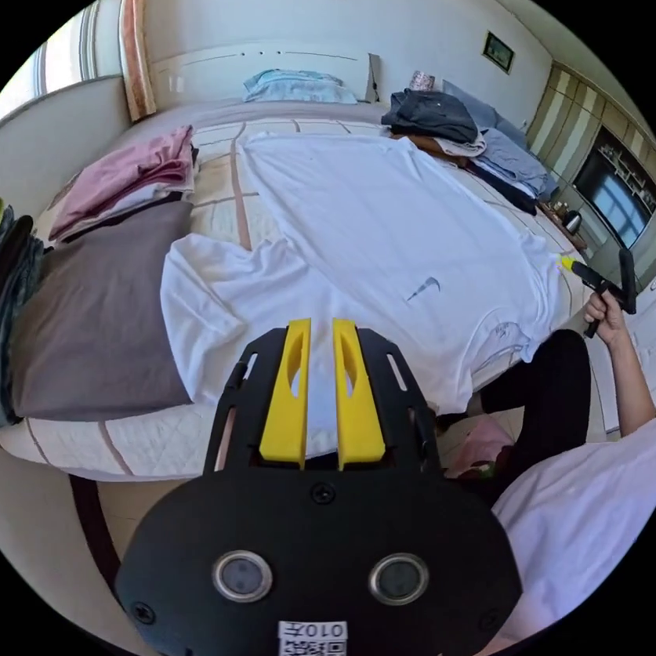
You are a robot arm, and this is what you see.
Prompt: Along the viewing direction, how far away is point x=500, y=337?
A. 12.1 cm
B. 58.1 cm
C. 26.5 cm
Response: C.

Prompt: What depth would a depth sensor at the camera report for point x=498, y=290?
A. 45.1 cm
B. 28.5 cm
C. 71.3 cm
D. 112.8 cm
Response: B.

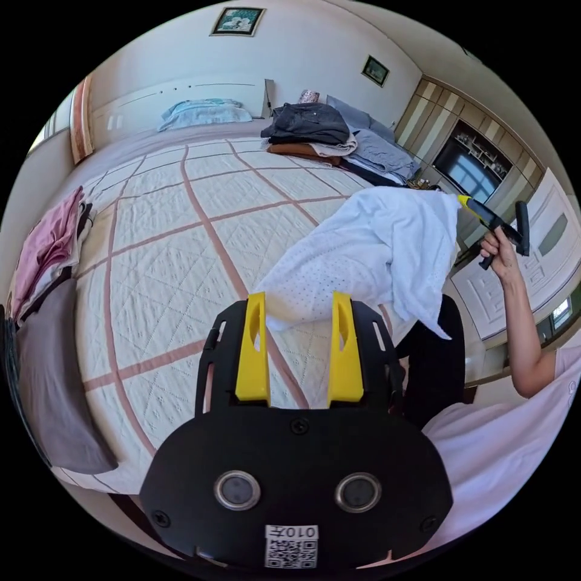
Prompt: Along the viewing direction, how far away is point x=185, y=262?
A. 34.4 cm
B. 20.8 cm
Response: B.

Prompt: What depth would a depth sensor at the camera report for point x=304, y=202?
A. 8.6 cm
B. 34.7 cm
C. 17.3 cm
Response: B.

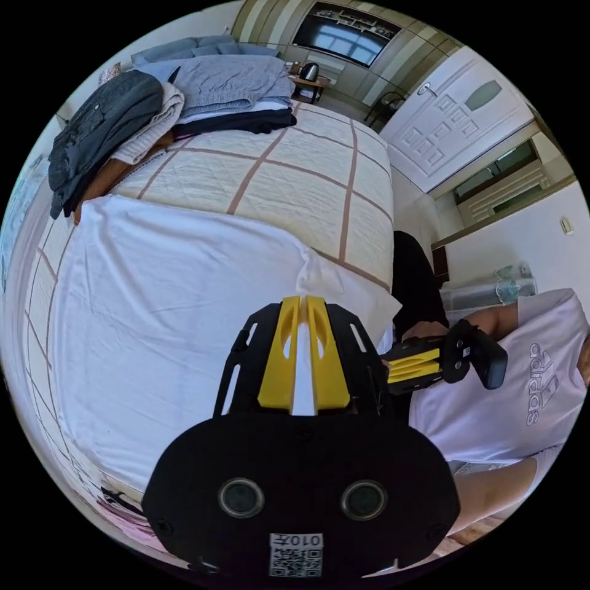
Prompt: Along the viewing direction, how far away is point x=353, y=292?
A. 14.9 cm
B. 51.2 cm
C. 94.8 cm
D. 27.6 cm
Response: D.

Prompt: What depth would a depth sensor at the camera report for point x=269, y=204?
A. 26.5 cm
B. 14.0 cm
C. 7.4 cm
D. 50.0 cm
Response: A.

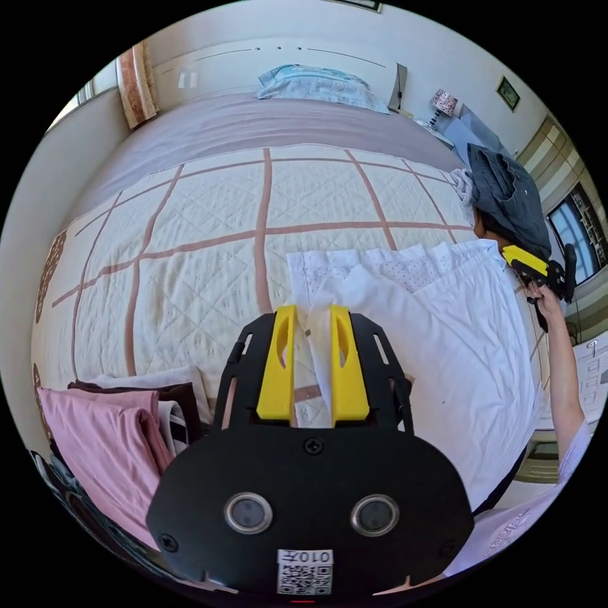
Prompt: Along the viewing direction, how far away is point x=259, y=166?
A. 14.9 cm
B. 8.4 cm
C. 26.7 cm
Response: C.

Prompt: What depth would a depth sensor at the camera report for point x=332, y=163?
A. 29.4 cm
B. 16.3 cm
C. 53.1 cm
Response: A.

